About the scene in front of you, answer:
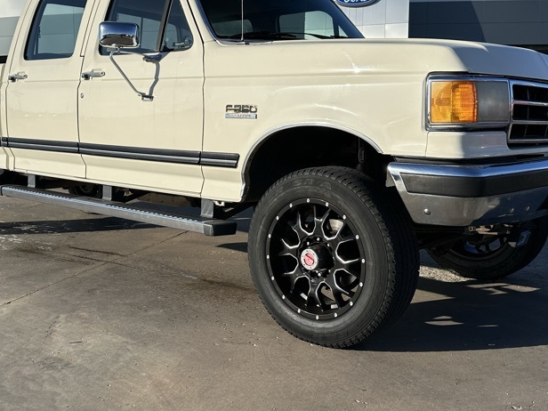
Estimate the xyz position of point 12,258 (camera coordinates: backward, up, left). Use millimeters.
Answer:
(-5026, -416, 2073)

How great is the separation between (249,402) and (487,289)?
7.65ft

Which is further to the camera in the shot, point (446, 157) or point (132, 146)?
point (132, 146)

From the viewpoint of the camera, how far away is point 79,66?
450cm

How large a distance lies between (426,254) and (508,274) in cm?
100

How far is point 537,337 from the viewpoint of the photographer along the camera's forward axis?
11.4ft

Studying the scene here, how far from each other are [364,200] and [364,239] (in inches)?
7.3

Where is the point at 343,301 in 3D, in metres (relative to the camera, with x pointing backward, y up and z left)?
(-3.28, -0.48, -0.35)

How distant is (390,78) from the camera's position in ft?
9.71

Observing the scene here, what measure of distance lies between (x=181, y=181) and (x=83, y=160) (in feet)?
3.34

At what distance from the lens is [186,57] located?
380cm

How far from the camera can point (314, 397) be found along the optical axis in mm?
2719

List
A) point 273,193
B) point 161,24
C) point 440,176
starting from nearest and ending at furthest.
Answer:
point 440,176 < point 273,193 < point 161,24

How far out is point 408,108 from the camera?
2.90 meters

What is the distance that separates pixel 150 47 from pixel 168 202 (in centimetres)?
105

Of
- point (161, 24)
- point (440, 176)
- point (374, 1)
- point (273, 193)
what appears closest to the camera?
point (440, 176)

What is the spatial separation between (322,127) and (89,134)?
193cm

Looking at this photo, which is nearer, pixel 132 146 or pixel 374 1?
pixel 132 146

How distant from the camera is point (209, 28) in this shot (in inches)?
148

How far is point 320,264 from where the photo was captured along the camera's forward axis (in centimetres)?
325

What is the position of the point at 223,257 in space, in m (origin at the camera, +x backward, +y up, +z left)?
(-5.22, -0.42, 0.41)

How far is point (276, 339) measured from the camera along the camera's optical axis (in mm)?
3382

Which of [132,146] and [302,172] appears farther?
[132,146]
